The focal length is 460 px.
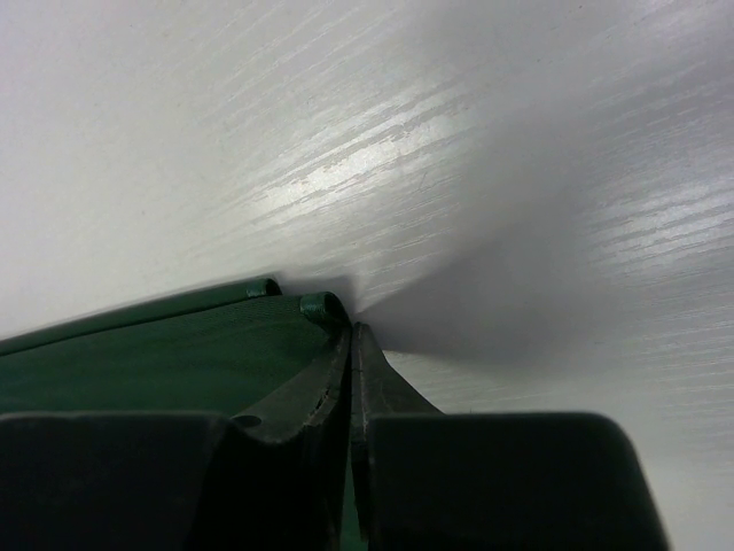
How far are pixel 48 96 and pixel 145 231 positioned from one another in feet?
0.180

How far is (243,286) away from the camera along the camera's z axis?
160 mm

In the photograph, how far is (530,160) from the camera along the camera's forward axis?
11.2 centimetres

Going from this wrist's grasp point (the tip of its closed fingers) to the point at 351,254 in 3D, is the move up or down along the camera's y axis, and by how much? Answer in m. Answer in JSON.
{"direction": "up", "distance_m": 0.027}

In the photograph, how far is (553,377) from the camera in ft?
0.442

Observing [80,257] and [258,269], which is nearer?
[258,269]

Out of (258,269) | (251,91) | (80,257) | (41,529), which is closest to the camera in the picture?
(41,529)

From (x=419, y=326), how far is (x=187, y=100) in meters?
0.100

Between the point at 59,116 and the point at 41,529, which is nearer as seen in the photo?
the point at 41,529

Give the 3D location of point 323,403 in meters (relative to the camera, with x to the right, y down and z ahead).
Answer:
(-0.008, 0.023, 0.084)

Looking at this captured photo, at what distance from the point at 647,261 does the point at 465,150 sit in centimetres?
5.3

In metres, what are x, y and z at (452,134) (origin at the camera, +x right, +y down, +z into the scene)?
(0.021, -0.037, 0.116)

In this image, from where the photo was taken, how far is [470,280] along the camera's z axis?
131 mm

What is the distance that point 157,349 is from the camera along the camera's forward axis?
196 millimetres

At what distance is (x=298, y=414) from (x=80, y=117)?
0.459ft

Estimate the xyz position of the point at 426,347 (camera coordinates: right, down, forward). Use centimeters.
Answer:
(1.8, 2.2, 14.6)

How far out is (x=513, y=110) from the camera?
0.109 meters

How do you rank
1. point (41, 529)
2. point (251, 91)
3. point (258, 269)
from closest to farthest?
point (41, 529)
point (251, 91)
point (258, 269)

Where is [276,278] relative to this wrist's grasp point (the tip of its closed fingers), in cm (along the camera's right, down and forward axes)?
(-2.6, -1.9, 0.5)

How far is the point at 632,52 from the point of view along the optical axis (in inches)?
3.78

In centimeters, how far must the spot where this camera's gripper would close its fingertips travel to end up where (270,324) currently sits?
3.6

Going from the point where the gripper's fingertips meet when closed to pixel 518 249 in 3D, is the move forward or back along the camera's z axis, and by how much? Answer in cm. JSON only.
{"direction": "back", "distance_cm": 2.7}

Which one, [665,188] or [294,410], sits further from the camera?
[665,188]

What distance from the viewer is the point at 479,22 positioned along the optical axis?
10.3 centimetres

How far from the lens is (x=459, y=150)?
0.384ft

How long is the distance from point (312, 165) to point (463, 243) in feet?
0.161
